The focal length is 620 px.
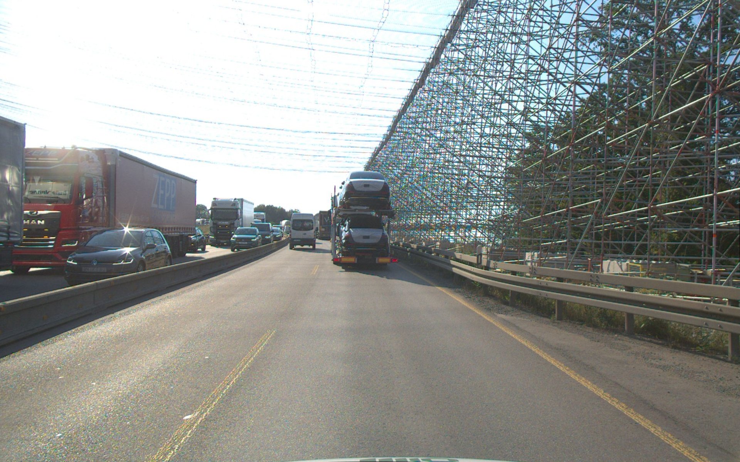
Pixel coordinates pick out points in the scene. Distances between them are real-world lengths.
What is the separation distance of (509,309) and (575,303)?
4.27 feet

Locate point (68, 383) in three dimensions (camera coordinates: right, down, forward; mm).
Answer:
(-3017, 1462, 6110)

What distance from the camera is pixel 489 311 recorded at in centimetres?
1213

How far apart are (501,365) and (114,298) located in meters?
7.79

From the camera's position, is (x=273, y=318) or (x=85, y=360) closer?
(x=85, y=360)

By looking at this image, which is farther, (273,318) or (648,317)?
(273,318)

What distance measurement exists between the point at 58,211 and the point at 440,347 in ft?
47.7

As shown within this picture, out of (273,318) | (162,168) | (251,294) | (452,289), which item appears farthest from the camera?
(162,168)

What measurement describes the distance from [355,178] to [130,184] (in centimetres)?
836

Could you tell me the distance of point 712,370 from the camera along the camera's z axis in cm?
707

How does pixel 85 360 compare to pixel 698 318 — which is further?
pixel 698 318

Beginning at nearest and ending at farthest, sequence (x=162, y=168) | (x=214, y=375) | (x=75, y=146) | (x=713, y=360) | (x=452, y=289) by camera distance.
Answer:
(x=214, y=375)
(x=713, y=360)
(x=452, y=289)
(x=75, y=146)
(x=162, y=168)

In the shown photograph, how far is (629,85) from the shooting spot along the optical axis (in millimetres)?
23326

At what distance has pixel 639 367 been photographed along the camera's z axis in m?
7.16

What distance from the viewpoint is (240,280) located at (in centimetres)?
1843

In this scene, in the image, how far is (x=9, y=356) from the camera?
7.26m

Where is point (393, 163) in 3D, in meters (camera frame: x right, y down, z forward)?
(2.28, -7.84, 79.60)

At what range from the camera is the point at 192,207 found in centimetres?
3378

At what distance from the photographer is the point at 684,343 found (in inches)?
350

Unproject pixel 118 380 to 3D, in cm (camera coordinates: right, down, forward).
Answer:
(-256, 145, 618)

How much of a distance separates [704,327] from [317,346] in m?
5.26

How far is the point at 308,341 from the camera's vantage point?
28.3ft

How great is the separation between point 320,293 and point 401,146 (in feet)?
192
